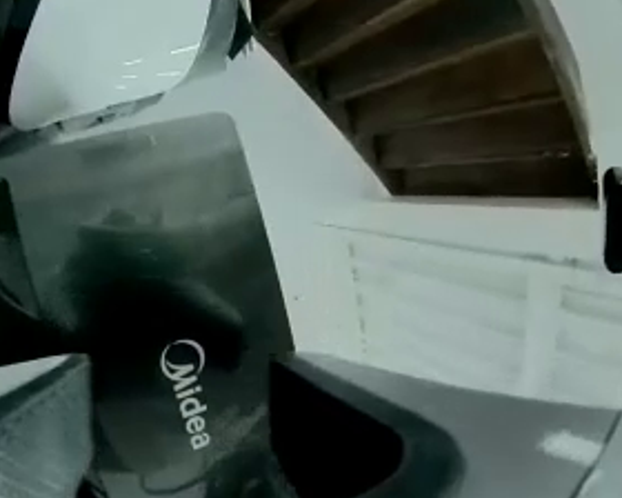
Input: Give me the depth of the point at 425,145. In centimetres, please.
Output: The point at 425,145 sits about 185.4 centimetres away.
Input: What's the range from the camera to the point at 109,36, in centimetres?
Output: It's 31.9 centimetres away.
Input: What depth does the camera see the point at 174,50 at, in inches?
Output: 15.7 inches.
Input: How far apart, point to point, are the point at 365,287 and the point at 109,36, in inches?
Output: They're about 115.5 inches apart.
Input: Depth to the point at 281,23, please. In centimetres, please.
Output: 155.2 centimetres or so.
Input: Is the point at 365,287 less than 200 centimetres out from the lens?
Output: No
